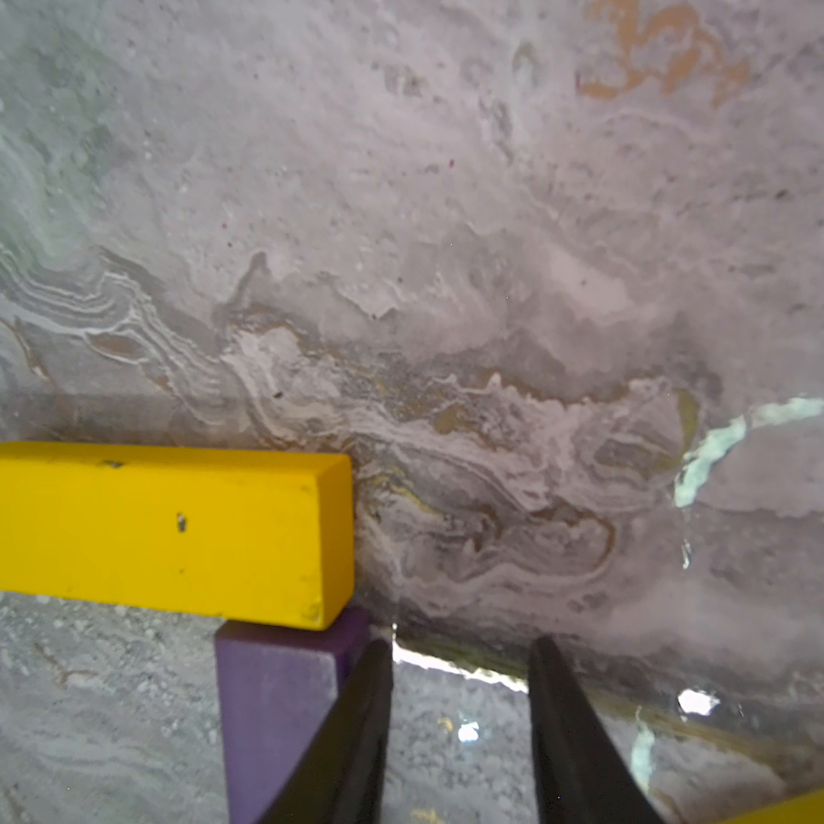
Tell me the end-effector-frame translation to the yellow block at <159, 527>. Left: 6.0 cm; up: 2.5 cm; forward: 1.0 cm.
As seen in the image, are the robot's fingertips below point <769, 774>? No.
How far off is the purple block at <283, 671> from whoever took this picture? 9.2 cm.
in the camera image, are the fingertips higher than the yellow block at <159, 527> No.
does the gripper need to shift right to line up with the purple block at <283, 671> No.
